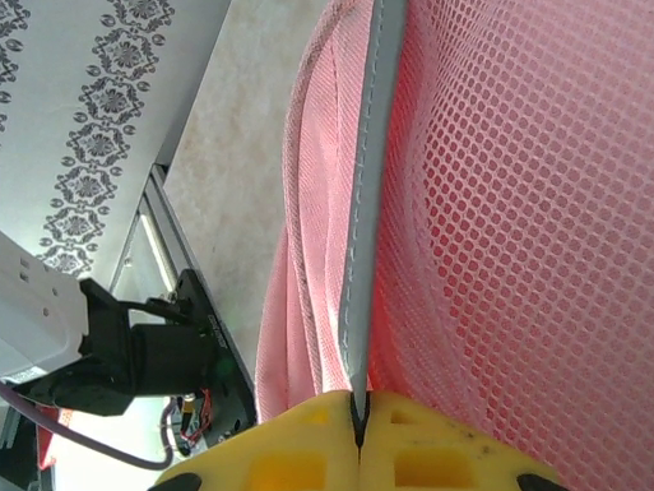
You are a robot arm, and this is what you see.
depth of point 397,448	71 mm
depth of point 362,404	84 mm
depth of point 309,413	82 mm
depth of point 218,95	536 mm
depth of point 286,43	432 mm
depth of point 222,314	462 mm
